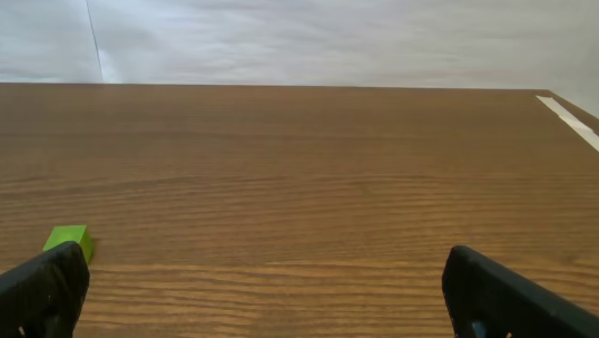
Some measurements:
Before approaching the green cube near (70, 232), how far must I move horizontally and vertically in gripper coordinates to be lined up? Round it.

Left: 0.17 m, down: 0.13 m.

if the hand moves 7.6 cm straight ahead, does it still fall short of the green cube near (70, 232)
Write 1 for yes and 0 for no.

1

